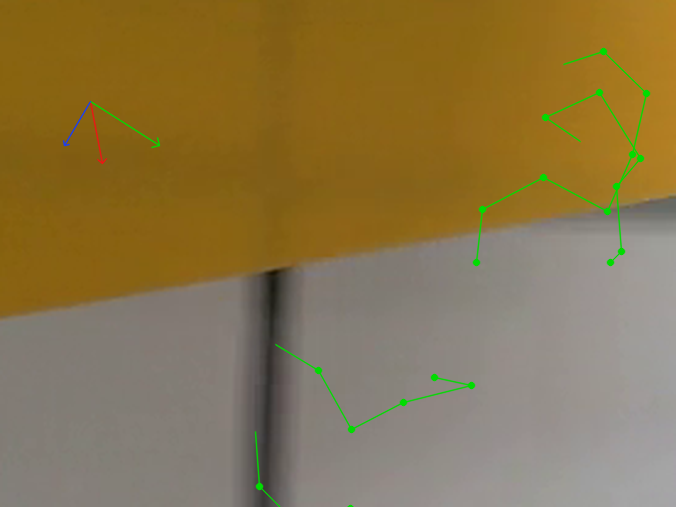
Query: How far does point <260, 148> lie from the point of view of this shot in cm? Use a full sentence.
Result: The distance between the lens and point <260, 148> is 10.4 cm.
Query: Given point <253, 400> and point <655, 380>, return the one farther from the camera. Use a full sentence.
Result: Of the two, point <253, 400> and point <655, 380>, the farther is point <655, 380>.
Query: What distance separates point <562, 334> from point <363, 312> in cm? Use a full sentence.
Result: The direct distance between point <562, 334> and point <363, 312> works out to 2.7 cm.
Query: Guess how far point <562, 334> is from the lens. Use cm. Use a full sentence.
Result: The camera is separated from point <562, 334> by 12.1 cm.
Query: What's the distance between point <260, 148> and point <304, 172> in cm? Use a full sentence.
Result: The distance separating point <260, 148> and point <304, 172> is roughly 0.6 cm.
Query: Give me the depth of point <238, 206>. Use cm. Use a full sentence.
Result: The distance between the lens and point <238, 206> is 10.4 cm.
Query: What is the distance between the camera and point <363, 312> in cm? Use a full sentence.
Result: In this image, the depth of point <363, 312> is roughly 11.0 cm.
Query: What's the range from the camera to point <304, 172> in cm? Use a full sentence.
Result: From the viewpoint of this photo, point <304, 172> is 10.6 cm away.
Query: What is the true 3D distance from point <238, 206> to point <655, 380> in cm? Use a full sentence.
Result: A straight line from point <238, 206> to point <655, 380> would be 6.1 cm long.
